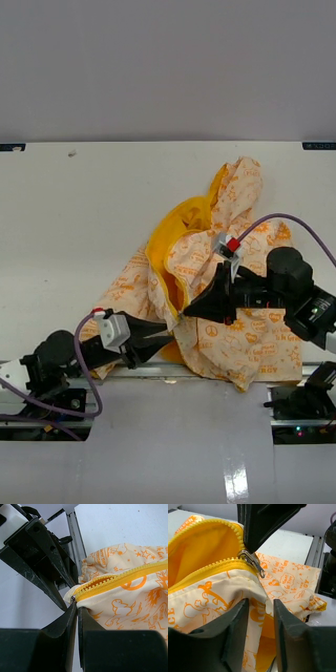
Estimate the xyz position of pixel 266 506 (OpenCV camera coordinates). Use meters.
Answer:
(0.014, -0.078, 0.151)

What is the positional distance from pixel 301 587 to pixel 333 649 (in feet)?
1.243

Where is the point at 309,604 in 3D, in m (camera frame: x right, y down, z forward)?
(0.109, 0.031, 0.295)

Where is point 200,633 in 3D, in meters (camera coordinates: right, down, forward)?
(-0.023, 0.020, 0.074)

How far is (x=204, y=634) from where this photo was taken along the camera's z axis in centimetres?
6.8

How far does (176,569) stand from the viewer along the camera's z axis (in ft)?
0.635

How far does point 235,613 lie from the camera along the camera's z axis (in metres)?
0.105

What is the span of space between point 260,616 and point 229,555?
0.226ft

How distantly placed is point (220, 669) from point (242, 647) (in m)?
0.045

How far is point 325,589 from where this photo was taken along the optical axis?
391mm

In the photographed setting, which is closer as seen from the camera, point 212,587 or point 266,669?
point 212,587

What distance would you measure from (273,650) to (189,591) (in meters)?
0.184

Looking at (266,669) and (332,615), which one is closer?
(266,669)

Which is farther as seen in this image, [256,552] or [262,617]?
[256,552]

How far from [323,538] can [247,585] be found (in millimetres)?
601

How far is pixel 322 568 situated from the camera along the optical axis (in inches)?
18.26

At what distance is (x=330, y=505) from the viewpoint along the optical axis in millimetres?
575

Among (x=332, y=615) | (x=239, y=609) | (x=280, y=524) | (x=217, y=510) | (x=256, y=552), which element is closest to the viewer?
(x=239, y=609)

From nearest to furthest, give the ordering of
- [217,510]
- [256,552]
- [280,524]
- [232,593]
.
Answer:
1. [232,593]
2. [280,524]
3. [256,552]
4. [217,510]

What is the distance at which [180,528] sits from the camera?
1.339 feet

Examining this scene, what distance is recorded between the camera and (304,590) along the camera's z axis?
1.037 feet

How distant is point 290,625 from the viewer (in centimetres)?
8.1

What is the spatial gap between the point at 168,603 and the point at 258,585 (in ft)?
0.305
